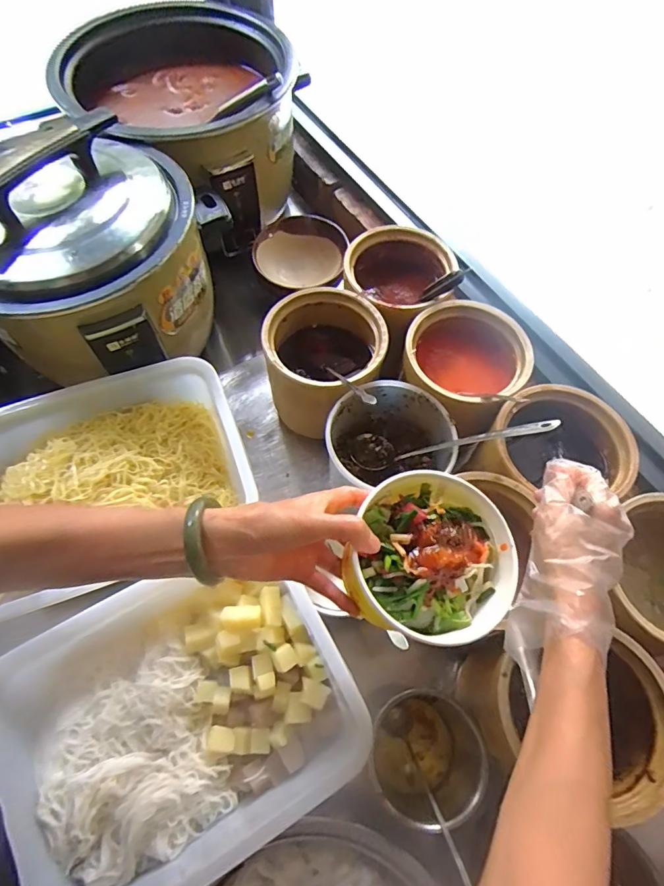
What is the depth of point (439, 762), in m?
0.43
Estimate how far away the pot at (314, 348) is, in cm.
64.2
